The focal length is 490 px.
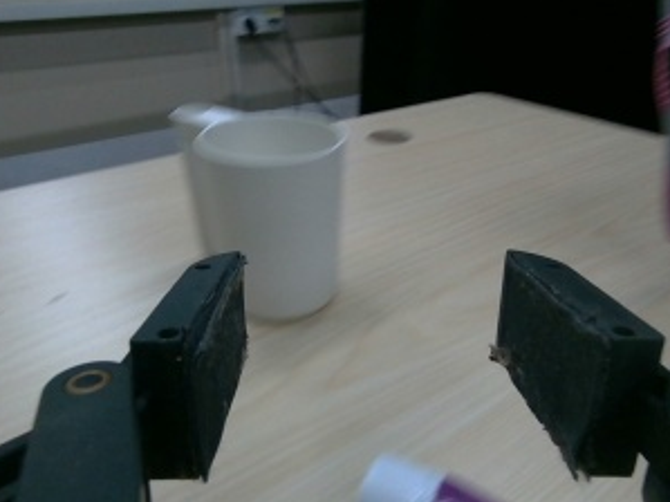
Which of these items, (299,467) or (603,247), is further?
(603,247)

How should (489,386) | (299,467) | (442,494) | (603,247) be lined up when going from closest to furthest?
(442,494)
(299,467)
(489,386)
(603,247)

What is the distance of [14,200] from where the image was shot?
0.422 metres

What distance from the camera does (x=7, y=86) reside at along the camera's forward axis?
4.287 ft

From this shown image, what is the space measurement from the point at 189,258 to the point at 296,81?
149.7 cm

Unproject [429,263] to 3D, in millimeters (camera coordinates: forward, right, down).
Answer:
(339, 65, 9)

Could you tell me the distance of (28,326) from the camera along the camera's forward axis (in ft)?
0.905

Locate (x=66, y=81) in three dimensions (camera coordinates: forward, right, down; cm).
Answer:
(137.8, -76.5, -48.2)

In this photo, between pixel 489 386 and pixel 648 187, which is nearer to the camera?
pixel 489 386

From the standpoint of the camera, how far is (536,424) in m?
0.221

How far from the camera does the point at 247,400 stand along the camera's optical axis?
231 millimetres

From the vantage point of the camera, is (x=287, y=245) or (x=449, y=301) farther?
(x=449, y=301)

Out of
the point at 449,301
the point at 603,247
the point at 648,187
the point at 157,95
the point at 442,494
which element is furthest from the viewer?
the point at 157,95

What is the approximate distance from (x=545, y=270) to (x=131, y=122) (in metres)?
1.647

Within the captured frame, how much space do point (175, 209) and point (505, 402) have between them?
0.299 meters

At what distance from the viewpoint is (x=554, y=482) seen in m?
0.197

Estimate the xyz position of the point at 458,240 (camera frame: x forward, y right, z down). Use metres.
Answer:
(0.369, 0.093, -0.008)

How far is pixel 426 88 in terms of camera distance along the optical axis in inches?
49.97

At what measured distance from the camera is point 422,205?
1.390 feet

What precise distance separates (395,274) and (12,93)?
142.7 centimetres

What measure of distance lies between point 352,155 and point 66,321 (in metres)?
0.335

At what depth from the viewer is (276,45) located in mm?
1622

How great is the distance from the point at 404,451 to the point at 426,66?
118.7cm
